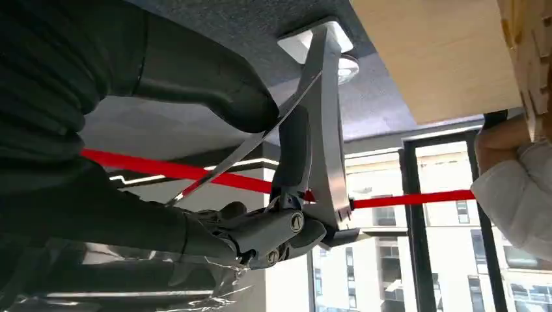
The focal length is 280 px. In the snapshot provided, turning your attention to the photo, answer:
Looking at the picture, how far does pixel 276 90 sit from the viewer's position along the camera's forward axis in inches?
82.83

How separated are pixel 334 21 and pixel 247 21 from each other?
0.427 m

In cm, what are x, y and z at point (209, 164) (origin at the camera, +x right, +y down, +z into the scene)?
(-87.1, 7.9, 368.1)

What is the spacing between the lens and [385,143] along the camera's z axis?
10.720ft

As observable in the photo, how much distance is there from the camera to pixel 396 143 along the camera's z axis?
3233mm

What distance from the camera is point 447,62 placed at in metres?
0.349

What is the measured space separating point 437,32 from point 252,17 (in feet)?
4.092

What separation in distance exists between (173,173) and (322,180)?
23.66 inches

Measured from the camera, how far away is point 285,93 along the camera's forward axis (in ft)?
7.011

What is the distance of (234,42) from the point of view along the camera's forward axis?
1.546 metres

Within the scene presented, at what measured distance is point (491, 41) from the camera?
31.1 centimetres

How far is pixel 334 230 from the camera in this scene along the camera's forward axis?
1.140 meters

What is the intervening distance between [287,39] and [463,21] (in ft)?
4.297

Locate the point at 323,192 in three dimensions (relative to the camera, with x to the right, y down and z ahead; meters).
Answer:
(0.188, 0.138, 1.143)

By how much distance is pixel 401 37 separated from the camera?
0.299m

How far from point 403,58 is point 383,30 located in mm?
69

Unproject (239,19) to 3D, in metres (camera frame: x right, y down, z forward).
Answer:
(-0.181, -0.682, 1.380)

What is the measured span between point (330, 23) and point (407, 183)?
2.414 meters
